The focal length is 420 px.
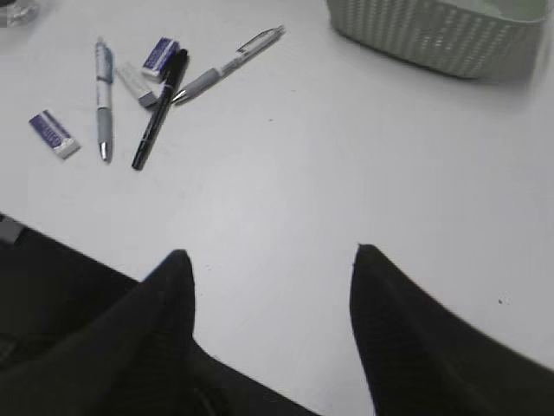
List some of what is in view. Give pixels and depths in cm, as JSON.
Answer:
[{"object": "basket", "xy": [433, 35], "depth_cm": 37.7}, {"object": "pens", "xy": [157, 113], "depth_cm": 39.3}]

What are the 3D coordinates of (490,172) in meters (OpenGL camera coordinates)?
(0.186, 0.018, -0.376)

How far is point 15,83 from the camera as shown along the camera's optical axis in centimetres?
41.5

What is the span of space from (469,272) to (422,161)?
4.03 inches

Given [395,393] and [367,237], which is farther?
[367,237]

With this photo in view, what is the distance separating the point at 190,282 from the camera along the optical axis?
11.3cm

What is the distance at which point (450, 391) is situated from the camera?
63mm

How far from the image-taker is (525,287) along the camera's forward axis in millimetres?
334

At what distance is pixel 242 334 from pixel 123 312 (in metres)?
0.252

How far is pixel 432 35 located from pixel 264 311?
0.911 ft

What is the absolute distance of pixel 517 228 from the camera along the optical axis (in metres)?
0.354

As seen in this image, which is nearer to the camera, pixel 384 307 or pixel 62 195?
pixel 384 307

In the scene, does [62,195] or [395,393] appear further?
[62,195]

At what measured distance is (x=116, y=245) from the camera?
0.350 meters

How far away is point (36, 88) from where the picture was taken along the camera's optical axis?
0.412 metres

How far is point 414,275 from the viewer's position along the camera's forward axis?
33.8 centimetres

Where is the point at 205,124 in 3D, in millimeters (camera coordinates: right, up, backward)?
(-69, 63, -396)

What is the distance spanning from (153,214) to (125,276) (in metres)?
0.063
